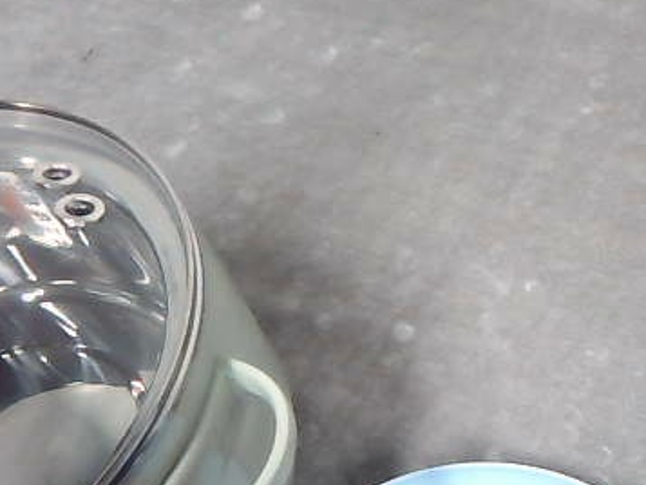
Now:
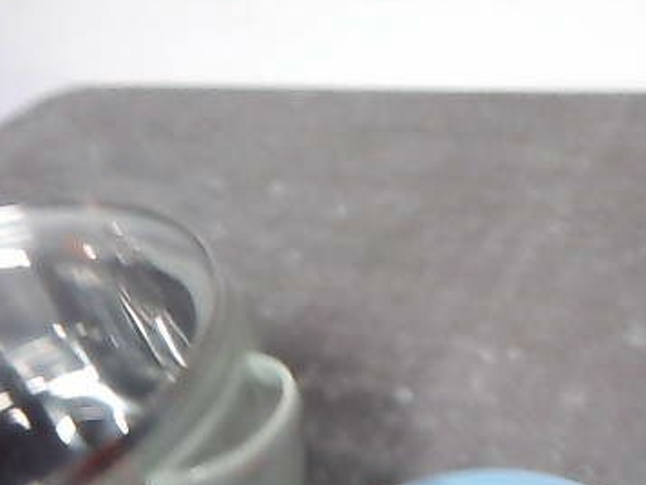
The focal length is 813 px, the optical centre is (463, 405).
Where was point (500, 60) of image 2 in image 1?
out of view
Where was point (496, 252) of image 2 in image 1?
[515, 138]
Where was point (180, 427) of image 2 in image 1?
[157, 475]
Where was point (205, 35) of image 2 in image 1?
out of view
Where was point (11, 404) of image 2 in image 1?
out of view
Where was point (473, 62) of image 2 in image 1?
out of view
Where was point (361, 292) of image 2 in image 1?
[355, 179]
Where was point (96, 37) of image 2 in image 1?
out of view
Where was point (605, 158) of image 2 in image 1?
out of view
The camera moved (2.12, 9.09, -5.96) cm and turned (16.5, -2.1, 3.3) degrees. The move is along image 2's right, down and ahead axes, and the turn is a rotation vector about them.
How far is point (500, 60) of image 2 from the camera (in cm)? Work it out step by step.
Same point in image 1: out of view, so can't triangulate
Depth ≈ 76.4 cm
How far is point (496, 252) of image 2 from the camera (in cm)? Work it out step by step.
Same point in image 1: (515, 138)
Lens distortion: small
With the camera's turn undone = (515, 138) rotated by (-16.5, 2.1, -3.3) degrees = (534, 377)
Disparity in y = 377 − 252 = 125 px
Pixels from centre = 377 − 405 = -28 px
Depth = (focal length × move down − pixels from centre × move ahead) / disparity = (813 × 9.09 − (-28) × (-5.96)) / 125 = (7390.17 − 166.88) / 125 = 7223.29 / 125 = 57.8 cm
